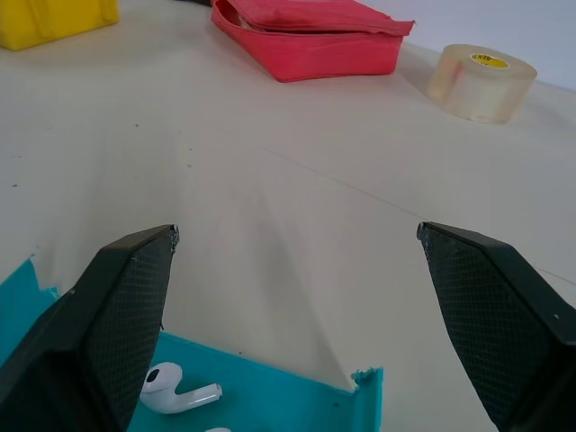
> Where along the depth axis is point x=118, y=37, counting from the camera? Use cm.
Roughly 41.6 cm.
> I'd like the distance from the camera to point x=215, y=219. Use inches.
Its depth is about 8.6 in.
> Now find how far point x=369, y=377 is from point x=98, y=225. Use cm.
I get 16.3 cm.
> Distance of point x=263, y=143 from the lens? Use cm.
Close to 29.0 cm.
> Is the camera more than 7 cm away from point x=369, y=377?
Yes
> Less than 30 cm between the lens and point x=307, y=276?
Yes
